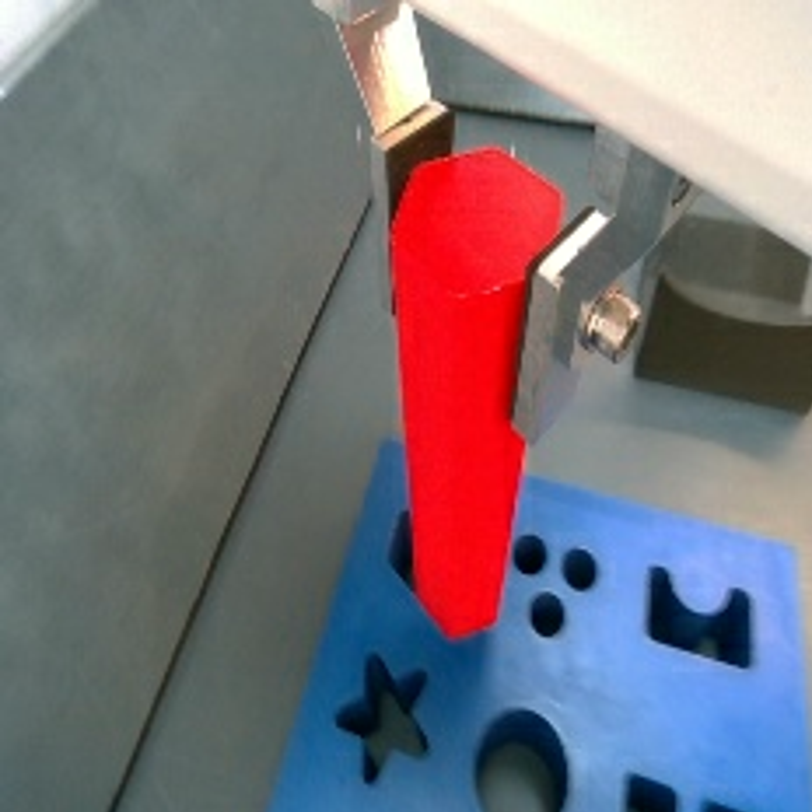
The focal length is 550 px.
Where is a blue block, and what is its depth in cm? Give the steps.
Location: (649, 659)
Edge pixels: (313, 670), (803, 670)
Span in the image = 803 - 313 = 490 px
Real span ~ 23.2 cm
Depth = focal length * real span / span in the image = 550 * 23.2 / 490 = 26.0 cm
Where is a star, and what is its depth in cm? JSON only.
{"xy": [383, 719], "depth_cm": 30.2}
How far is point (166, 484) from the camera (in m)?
0.33
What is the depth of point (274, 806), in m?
0.24
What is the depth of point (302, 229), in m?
0.44
